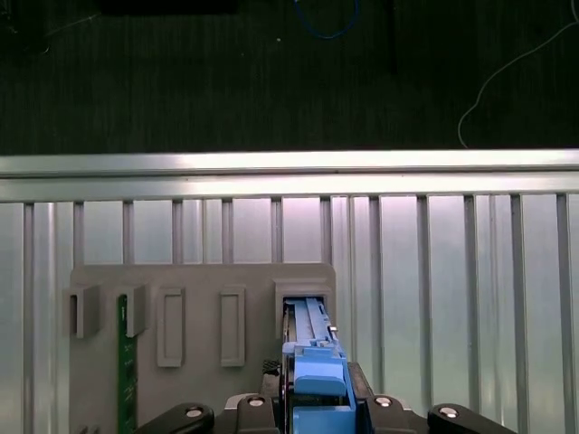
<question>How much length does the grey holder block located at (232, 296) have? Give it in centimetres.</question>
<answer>6.0</answer>
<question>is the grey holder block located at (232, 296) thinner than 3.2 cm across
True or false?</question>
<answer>true</answer>
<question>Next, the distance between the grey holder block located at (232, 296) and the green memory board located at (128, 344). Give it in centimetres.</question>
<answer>8.3</answer>
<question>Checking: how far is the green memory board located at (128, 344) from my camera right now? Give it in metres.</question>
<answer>0.261</answer>
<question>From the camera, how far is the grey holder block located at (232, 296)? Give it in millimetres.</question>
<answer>270</answer>
